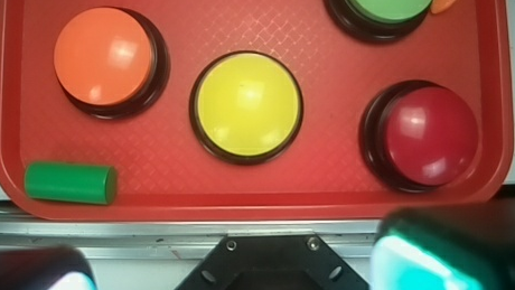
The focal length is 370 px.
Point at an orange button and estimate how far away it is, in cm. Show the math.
Position in the image: (104, 54)
Opposite edges: (54, 56), (155, 56)
Size in pixels = 155 − 54 = 101 px
Actual size ≈ 7.2 cm
Depth = focal length × actual size / size in pixels = 370 × 7.2 / 101 = 26.4 cm
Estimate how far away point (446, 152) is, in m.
0.262
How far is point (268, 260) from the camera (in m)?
0.264
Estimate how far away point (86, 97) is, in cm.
25.5
